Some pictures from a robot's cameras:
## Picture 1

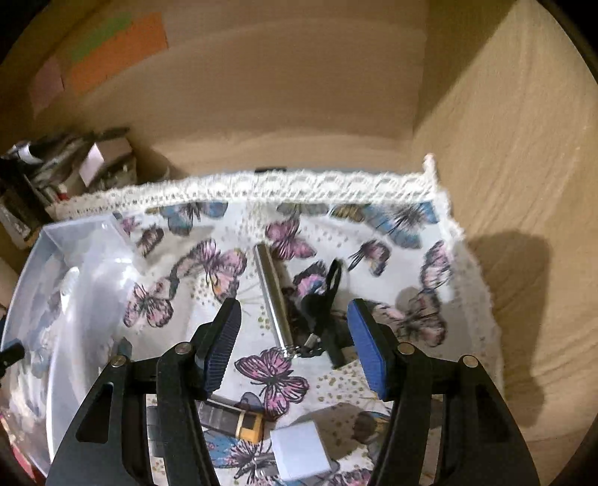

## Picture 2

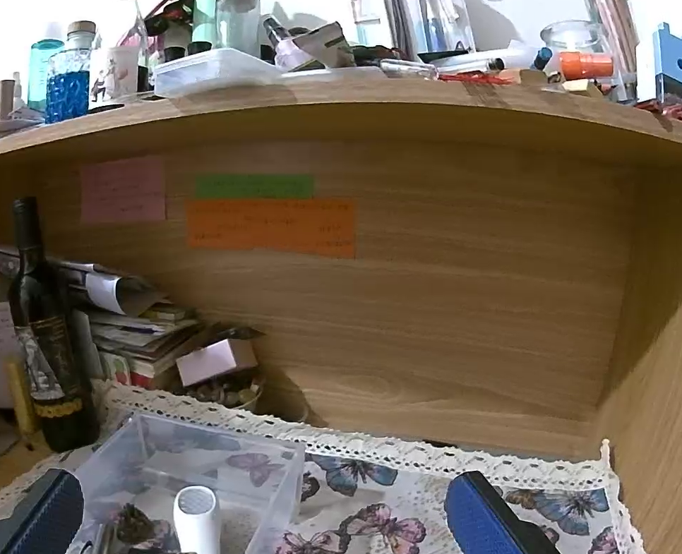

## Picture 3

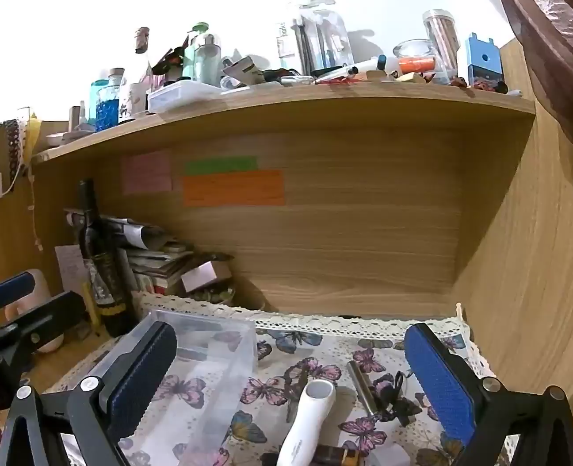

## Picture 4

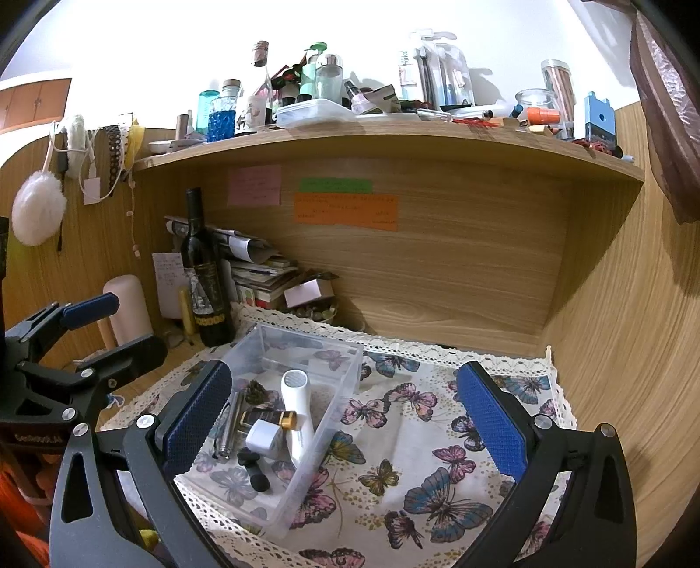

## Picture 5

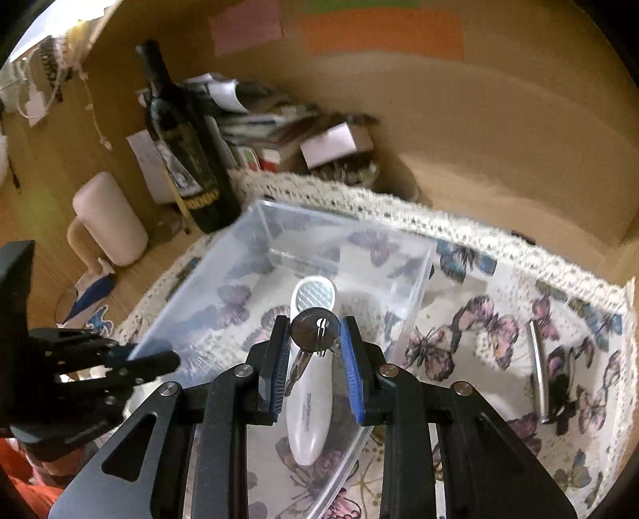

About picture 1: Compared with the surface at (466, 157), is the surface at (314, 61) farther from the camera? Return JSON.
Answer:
{"answer": true}
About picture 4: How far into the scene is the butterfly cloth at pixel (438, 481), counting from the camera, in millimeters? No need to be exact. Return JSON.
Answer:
{"answer_mm": 227}
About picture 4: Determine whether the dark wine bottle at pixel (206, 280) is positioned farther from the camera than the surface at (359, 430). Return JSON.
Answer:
{"answer": true}
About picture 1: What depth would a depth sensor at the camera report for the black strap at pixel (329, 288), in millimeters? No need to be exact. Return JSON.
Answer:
{"answer_mm": 184}
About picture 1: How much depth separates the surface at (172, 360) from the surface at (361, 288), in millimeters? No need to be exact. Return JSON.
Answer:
{"answer_mm": 121}
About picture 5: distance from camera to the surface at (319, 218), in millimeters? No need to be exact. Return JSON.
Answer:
{"answer_mm": 198}
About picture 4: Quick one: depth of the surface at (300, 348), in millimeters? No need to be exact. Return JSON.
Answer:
{"answer_mm": 381}
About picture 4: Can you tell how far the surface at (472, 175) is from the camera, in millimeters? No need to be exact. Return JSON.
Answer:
{"answer_mm": 381}
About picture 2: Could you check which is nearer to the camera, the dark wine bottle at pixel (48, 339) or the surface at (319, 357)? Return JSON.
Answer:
{"answer": "dark wine bottle at pixel (48, 339)"}
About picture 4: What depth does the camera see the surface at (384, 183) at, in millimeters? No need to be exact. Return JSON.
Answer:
{"answer_mm": 442}
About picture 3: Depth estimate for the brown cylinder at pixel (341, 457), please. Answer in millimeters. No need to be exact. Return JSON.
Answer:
{"answer_mm": 197}
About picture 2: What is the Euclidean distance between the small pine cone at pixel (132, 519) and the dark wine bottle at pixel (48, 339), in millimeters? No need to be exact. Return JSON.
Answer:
{"answer_mm": 211}
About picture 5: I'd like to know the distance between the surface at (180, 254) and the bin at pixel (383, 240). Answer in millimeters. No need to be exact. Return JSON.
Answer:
{"answer_mm": 286}
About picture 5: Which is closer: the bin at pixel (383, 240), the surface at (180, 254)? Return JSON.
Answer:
{"answer": "bin at pixel (383, 240)"}
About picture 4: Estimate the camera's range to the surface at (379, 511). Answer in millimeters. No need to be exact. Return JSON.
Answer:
{"answer_mm": 199}
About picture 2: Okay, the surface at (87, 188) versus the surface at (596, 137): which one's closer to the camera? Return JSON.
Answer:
{"answer": "surface at (596, 137)"}
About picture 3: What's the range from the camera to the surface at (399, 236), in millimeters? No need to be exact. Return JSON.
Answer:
{"answer_mm": 447}
